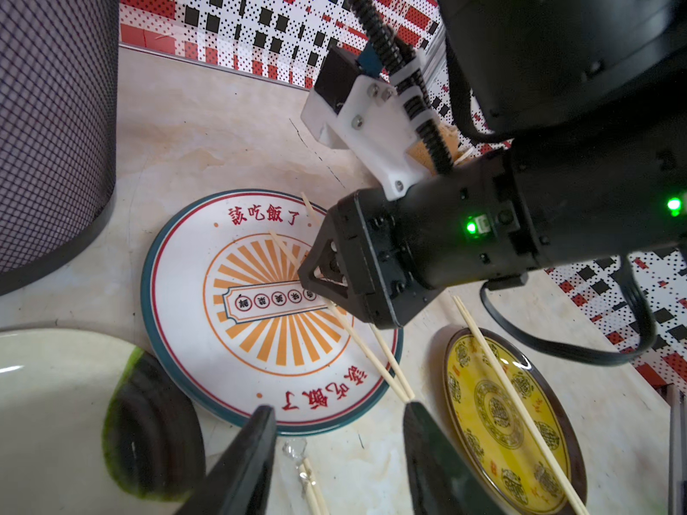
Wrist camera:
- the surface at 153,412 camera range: 0.15 meters
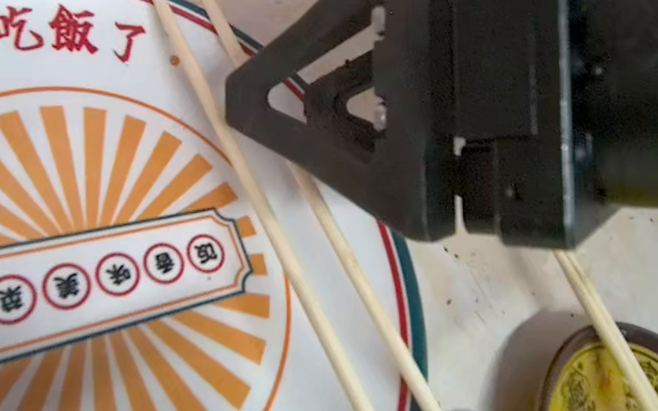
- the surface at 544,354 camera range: 0.25 meters
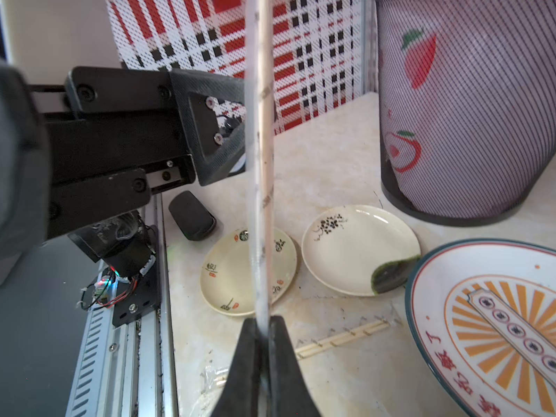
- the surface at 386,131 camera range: 0.35 meters
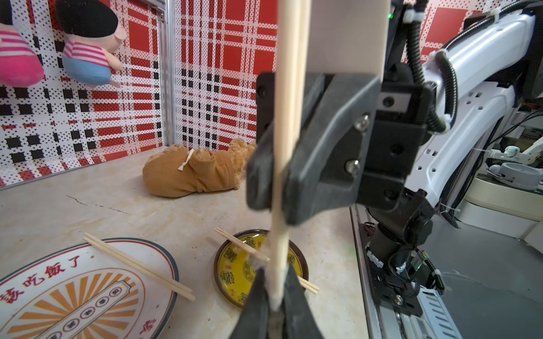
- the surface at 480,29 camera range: 0.24 meters
